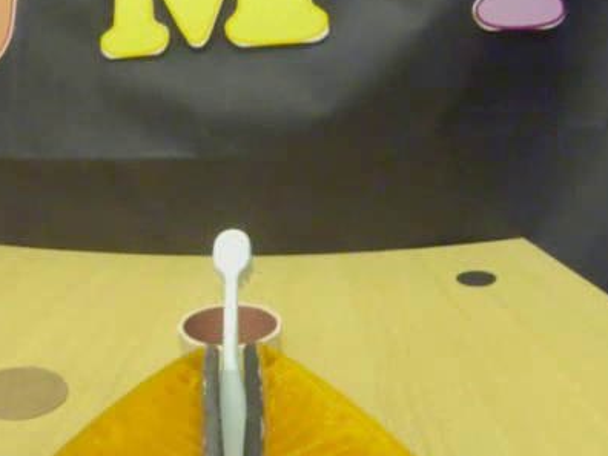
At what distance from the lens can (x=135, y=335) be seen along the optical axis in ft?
1.632

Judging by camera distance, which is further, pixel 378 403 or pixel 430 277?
pixel 430 277

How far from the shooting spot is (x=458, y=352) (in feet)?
1.511

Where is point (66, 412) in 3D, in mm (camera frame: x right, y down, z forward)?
(-189, 188, 354)

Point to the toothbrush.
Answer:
(231, 340)

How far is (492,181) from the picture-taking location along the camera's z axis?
71.9cm

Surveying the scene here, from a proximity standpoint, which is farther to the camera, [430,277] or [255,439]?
[430,277]

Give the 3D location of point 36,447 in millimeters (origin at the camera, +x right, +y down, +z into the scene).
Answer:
(-193, 206, 303)

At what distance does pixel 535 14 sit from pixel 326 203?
452mm

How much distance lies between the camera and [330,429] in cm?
11.0

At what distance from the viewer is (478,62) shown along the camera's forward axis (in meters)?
0.641

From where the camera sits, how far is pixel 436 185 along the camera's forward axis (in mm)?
723

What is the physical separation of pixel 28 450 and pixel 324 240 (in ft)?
1.804

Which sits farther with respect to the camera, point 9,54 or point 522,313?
point 9,54

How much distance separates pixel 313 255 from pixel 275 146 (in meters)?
0.198

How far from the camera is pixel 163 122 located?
2.243 ft

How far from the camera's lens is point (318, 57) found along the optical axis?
0.655 metres

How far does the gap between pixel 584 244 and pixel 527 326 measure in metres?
0.339
